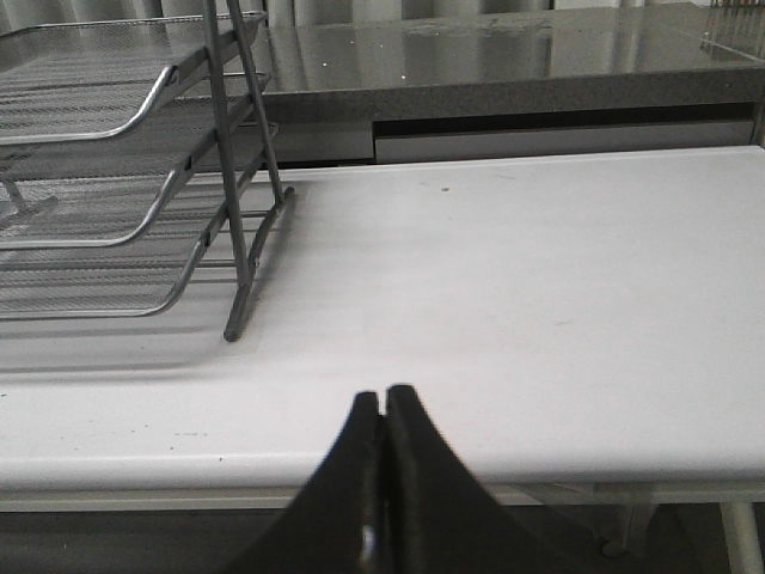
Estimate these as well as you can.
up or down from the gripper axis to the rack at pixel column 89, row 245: Down.
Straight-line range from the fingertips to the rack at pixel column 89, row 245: 311 mm.
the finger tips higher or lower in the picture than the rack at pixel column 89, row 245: Lower.
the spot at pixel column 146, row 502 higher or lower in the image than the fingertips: Lower.
